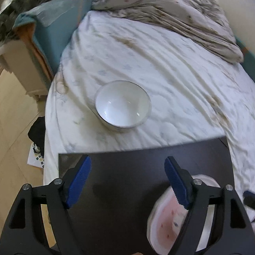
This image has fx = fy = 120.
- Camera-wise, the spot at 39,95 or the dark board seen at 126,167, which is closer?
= dark board seen at 126,167
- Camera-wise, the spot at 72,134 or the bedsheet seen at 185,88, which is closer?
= spot at 72,134
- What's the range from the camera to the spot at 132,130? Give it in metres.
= 0.268
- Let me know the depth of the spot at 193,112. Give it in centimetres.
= 32.2
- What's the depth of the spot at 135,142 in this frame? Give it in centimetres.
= 25.9
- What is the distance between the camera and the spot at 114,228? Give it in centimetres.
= 17.8
